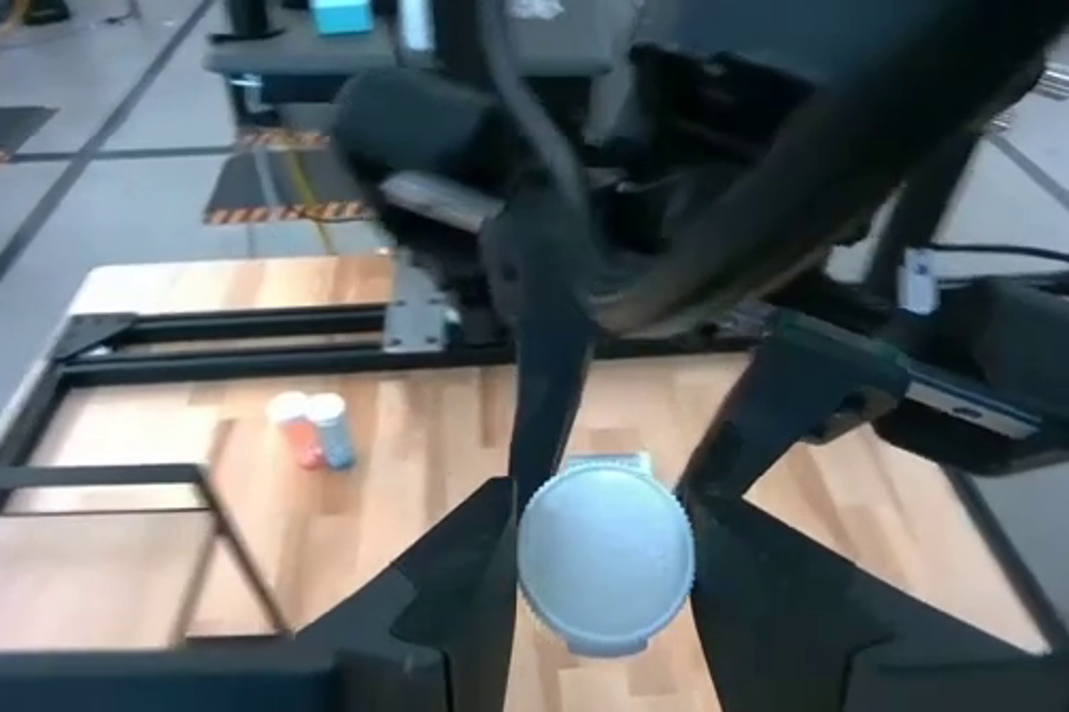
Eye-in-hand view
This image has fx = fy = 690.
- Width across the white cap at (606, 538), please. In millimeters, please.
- 25 millimeters
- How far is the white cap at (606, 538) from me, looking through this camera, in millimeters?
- 97 millimeters
